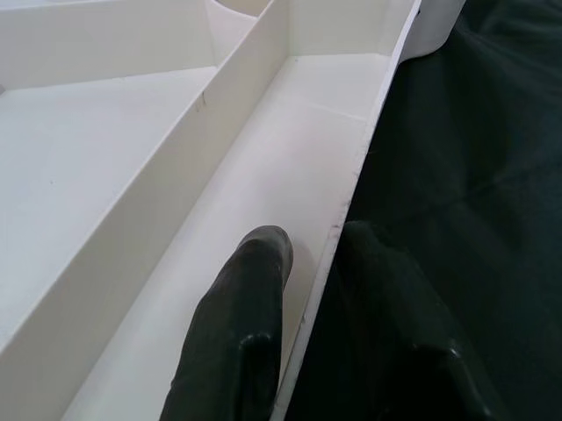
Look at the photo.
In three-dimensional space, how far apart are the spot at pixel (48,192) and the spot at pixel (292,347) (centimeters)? 14.3
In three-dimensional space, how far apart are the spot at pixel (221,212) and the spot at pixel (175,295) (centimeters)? 3.7
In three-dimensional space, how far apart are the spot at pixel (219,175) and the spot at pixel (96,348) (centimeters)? 8.0
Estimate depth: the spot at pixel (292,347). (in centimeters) 8.5
